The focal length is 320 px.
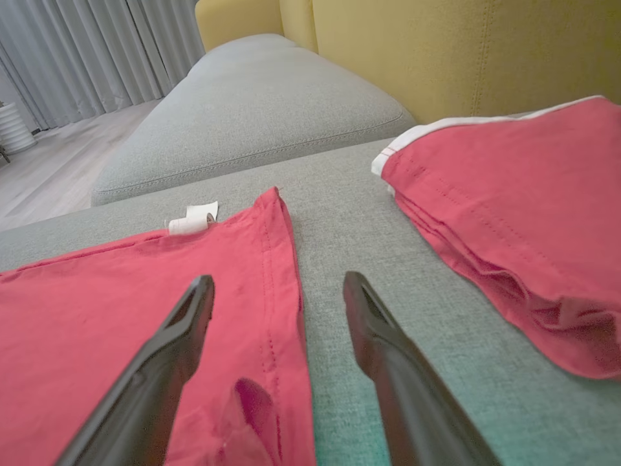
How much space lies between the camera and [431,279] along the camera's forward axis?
0.154m

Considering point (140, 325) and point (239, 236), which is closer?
point (140, 325)

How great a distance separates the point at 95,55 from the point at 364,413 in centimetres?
388.5

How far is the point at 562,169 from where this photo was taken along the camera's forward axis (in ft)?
0.512

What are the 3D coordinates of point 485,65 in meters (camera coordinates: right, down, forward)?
(0.217, -0.209, 0.435)

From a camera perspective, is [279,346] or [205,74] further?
[205,74]

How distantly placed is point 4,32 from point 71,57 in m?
0.586

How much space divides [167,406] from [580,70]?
0.573m

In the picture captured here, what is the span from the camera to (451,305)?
0.141 m

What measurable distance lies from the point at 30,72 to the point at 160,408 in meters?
4.149

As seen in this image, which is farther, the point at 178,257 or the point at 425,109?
the point at 425,109

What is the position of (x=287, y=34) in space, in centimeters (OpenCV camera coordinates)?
(-14.9, -124.6, 209.0)

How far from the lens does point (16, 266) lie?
219 mm

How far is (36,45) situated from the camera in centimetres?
274.1

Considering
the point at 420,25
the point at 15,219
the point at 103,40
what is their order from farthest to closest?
1. the point at 103,40
2. the point at 15,219
3. the point at 420,25

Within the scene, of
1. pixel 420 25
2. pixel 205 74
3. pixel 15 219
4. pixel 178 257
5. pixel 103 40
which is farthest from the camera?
pixel 103 40

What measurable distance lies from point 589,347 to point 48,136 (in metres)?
3.805

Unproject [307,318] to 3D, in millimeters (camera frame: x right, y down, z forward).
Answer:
(-1, 39, 142)

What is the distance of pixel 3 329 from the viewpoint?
0.157 m

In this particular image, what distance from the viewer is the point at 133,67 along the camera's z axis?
3022 mm

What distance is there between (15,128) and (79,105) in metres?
0.776

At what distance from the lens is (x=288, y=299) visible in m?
0.144

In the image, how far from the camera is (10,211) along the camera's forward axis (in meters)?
1.391
